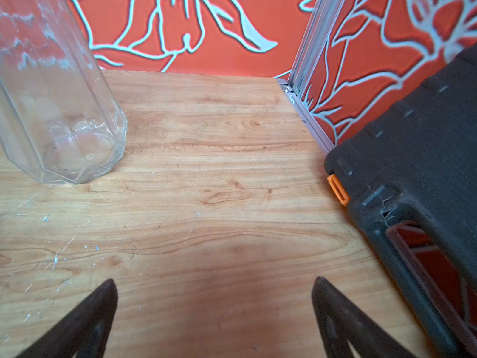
(1) The black case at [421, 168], left of the hand or right of it? Use a full sentence.
Solution: To center on the black case, the arm must translate right.
(2) How far must you still advance to be level with the black case? Use a full sentence.
Solution: Only counting the approach direction, the black case is forward of the fingertip plane by 8.8 centimetres.
(3) Along the hand's up/down axis, how far is the black case from the gripper's pointing line? Use a full sentence.
Solution: Measured in the wrist cam image, the black case's vertical distance from the end effector's aim line is 1.9 centimetres up.
